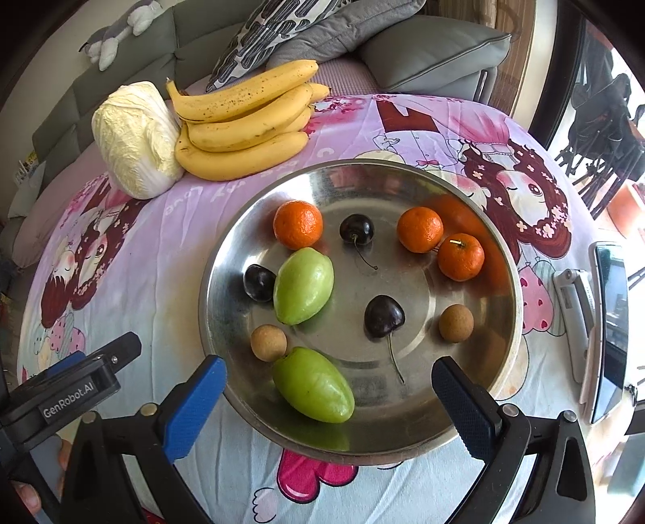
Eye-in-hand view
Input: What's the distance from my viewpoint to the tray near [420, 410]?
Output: 0.141 m.
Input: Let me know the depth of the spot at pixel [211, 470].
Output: 0.132 m.
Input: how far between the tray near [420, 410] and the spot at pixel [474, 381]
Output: 0.041 m.
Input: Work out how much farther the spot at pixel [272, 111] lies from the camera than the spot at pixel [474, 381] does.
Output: 0.093 m.
